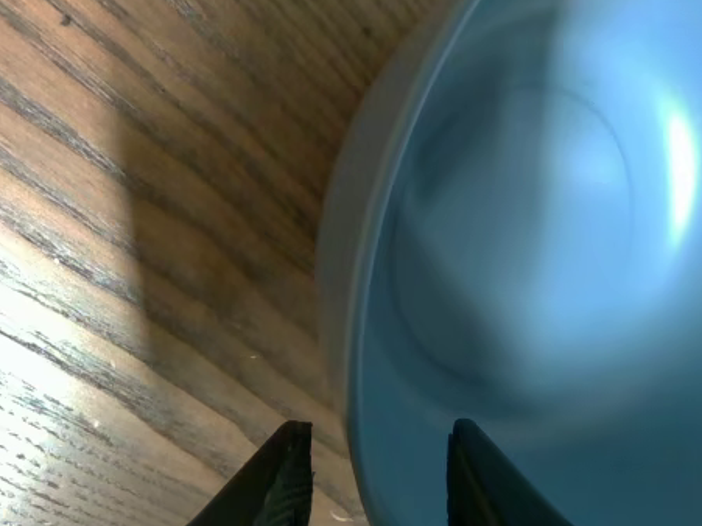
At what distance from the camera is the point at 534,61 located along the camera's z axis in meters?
0.133

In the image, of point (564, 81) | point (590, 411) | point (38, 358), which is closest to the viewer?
point (38, 358)

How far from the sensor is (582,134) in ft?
0.481

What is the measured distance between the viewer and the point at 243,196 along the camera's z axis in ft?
0.404

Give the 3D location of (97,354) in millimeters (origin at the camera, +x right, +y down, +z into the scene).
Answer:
(-59, 21, 119)

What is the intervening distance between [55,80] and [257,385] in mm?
84

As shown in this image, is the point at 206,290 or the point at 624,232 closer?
the point at 206,290

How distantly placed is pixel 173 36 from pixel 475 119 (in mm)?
75

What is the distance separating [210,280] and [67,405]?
0.142 ft

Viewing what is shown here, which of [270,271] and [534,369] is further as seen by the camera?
[534,369]

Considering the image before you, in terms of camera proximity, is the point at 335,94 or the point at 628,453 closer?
the point at 335,94

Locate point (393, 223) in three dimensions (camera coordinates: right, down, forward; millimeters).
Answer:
(11, -10, 131)

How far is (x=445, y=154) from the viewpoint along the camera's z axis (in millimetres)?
132

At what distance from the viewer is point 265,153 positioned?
12.3 centimetres

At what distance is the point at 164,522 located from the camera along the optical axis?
13.4 centimetres

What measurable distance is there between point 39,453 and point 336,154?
0.330ft

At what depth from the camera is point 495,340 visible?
0.154m

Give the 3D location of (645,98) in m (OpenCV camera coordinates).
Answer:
(0.086, -0.048, 0.145)

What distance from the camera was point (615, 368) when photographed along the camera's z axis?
6.45 inches

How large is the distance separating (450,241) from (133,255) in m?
0.080

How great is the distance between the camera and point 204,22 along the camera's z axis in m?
0.112

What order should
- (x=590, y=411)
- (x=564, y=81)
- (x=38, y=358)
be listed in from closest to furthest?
(x=38, y=358) → (x=564, y=81) → (x=590, y=411)

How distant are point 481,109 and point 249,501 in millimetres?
109
